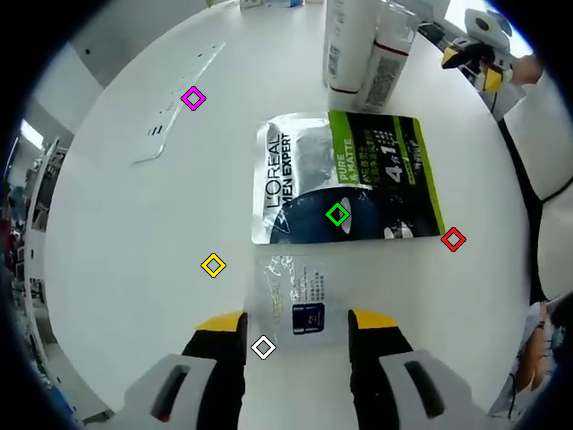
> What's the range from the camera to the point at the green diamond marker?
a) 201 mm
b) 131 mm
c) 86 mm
b
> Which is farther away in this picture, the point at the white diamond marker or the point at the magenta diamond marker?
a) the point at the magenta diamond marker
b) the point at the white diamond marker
a
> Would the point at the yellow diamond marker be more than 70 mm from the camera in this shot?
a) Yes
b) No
a
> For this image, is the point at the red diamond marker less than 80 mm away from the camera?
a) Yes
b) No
b
